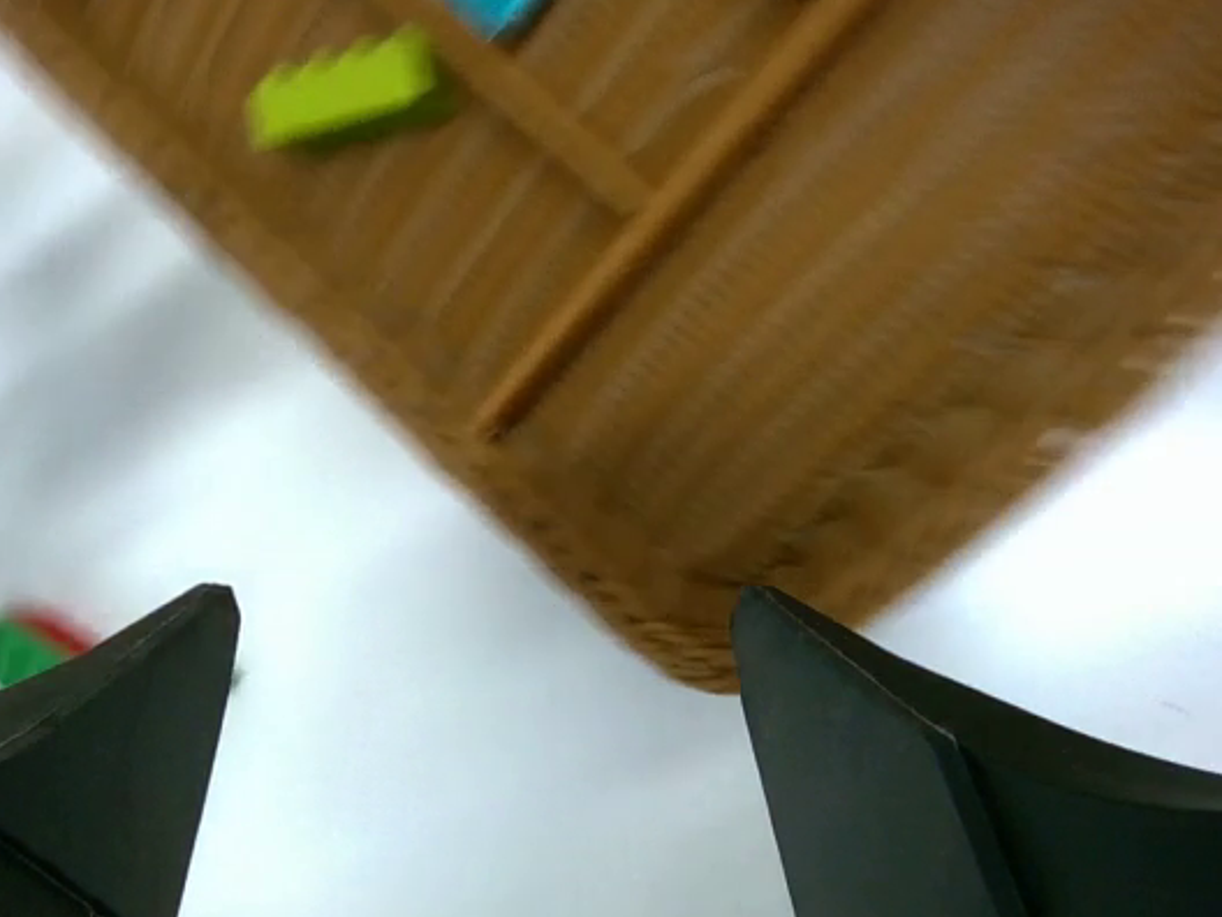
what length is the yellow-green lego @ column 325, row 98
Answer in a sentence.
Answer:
Judging from the image, the yellow-green lego @ column 325, row 98 is about 0.070 meters long.
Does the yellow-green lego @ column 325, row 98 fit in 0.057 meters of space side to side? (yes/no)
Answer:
yes
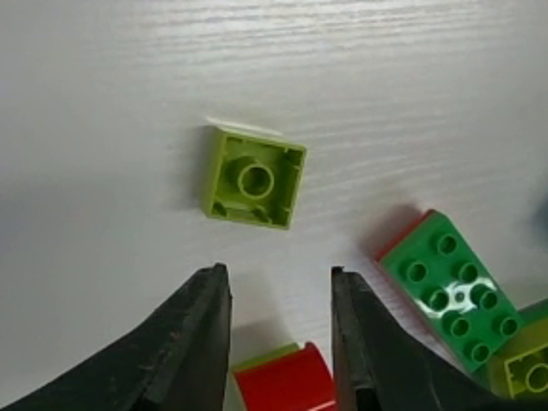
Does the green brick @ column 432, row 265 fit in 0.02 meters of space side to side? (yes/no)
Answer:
no
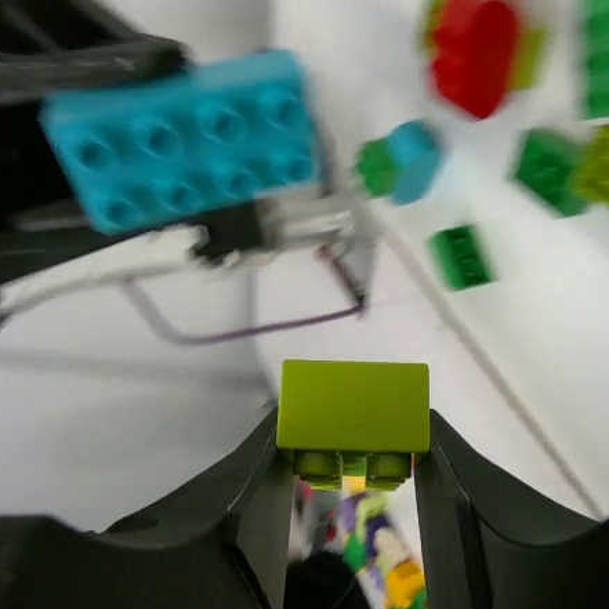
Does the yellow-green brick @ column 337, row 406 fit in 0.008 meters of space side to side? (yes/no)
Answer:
no
